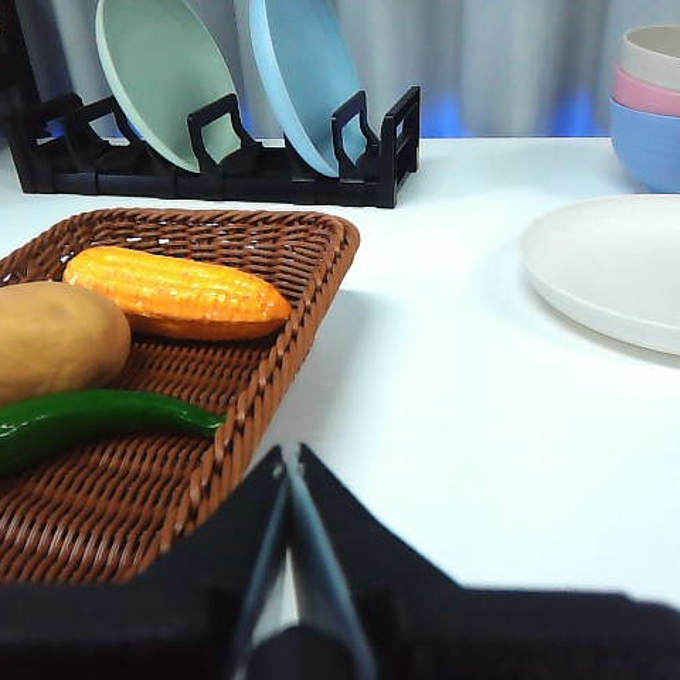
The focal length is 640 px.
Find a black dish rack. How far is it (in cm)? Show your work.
Position in the image: (60, 159)
Edge pixels: (212, 102), (214, 200)
Apparent span = sqrt((214 - 212)^2 + (200 - 102)^2) = 98 px
Actual span: about 9.8 cm
Depth = focal length * actual span / apparent span = 640 * 9.8 / 98 = 64.0 cm
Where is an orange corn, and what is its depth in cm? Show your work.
Position in the image: (170, 296)
Edge pixels: (169, 337), (183, 258)
Apparent span = sqrt((183 - 169)^2 + (337 - 258)^2) = 80 px
Actual span: about 4.4 cm
Depth = focal length * actual span / apparent span = 640 * 4.4 / 80 = 35.2 cm
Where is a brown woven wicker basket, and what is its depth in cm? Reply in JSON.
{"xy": [106, 506], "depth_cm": 25.6}
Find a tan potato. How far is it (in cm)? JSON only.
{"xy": [34, 339], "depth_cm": 27.8}
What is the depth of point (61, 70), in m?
0.85
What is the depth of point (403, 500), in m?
0.27
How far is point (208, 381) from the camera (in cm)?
33.1
